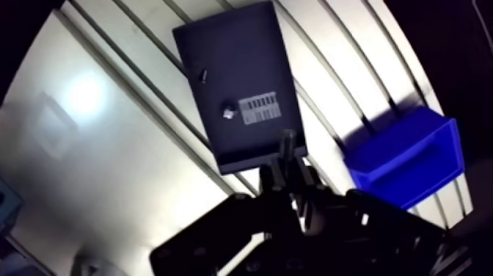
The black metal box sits 35 cm from the camera.
